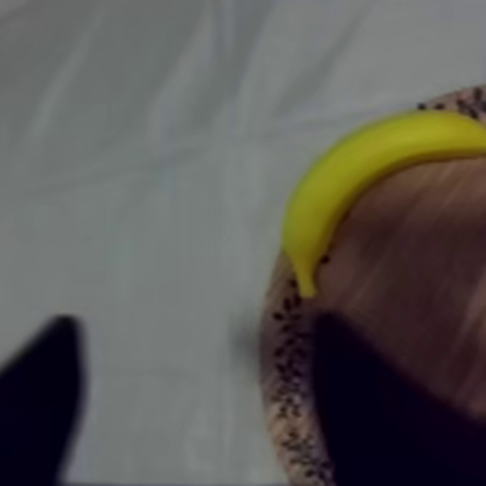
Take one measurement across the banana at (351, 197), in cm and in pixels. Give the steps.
Physical size ≈ 13.2 cm
Opposite edges: (284, 252), (455, 114)
Size in pixels = sqrt((455 - 284)^2 + (252 - 114)^2) = 220 px
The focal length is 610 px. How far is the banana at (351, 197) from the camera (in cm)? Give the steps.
Distance = focal length * physical size / size in pixels = 610 * 13.2 / 220 = 36.6 cm
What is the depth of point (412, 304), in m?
0.350
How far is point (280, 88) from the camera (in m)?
0.429
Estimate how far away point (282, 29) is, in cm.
43.8
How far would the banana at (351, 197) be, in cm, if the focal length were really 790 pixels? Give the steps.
Distance = focal length * physical size / size in pixels = 790 * 13.2 / 220 = 47.4 cm
